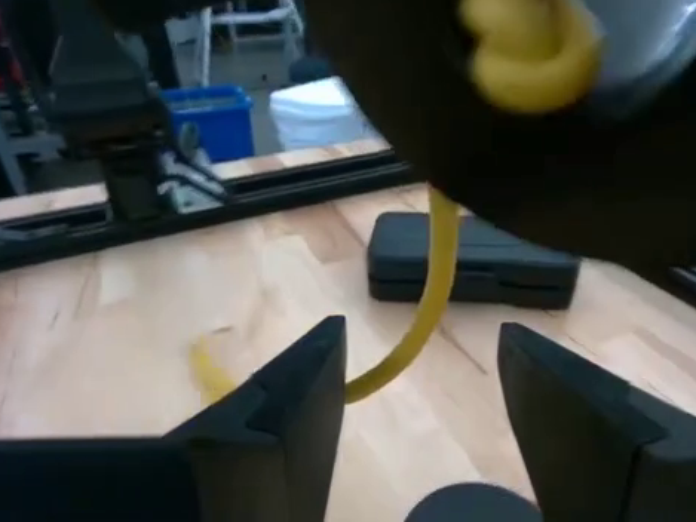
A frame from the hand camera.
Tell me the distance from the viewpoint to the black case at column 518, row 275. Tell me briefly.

The depth is 34.7 cm.

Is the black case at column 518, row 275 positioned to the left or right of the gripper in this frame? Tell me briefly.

right

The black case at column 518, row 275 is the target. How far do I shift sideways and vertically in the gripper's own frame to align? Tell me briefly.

Go 8.8 cm to the right and 7.8 cm down.

